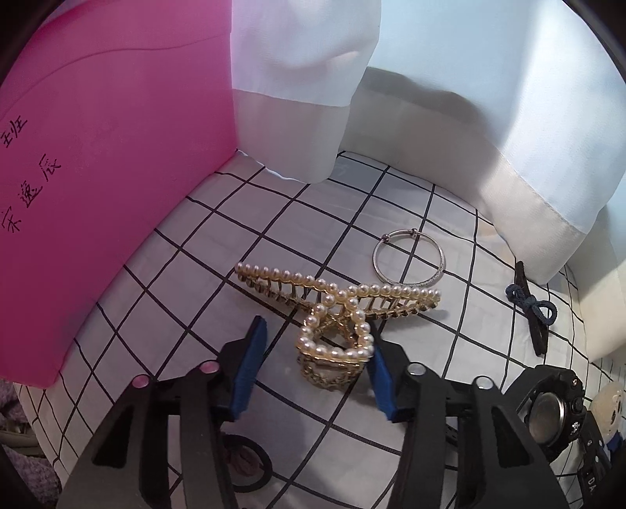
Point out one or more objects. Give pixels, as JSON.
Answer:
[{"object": "silver bangle", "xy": [409, 260]}, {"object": "dark bow hair tie", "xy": [530, 309]}]

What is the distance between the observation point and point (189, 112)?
0.422 ft

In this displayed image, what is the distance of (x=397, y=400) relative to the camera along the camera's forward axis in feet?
0.214

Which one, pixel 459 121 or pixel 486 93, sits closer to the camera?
pixel 486 93

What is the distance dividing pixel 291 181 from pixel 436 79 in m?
0.151

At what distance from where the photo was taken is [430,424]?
50 millimetres

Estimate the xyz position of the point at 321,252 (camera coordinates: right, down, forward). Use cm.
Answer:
(0.5, -0.6, 15.2)

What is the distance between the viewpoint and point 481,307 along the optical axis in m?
0.131

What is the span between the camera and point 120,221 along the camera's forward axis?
0.393 feet

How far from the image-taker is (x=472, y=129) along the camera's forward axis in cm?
14.1

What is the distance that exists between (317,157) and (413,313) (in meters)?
0.129

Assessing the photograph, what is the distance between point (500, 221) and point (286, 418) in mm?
209

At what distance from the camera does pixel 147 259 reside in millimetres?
147

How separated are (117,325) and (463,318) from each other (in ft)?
0.755

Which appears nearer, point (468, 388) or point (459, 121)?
point (468, 388)

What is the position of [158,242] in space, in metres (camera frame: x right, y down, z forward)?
(-0.119, -0.015, 0.155)

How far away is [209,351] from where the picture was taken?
117 mm

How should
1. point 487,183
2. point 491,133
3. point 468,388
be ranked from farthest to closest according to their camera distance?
1. point 487,183
2. point 491,133
3. point 468,388
